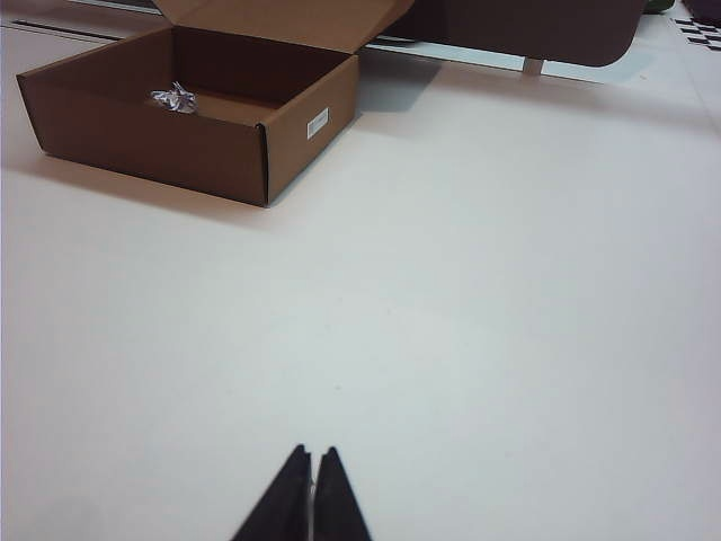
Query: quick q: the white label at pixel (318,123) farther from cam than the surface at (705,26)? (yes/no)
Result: no
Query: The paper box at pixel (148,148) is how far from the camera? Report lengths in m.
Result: The distance from the camera to the paper box at pixel (148,148) is 0.373 m.
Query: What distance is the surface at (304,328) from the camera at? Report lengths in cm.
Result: The surface at (304,328) has a depth from the camera of 28.2 cm.
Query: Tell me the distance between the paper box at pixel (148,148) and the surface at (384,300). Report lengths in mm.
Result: A string stretched from the paper box at pixel (148,148) to the surface at (384,300) would measure 212 mm.
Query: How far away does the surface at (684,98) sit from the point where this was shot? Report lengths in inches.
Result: In this image, the depth of the surface at (684,98) is roughly 24.2 in.
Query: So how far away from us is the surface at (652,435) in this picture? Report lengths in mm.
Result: From the viewpoint of this photo, the surface at (652,435) is 241 mm away.
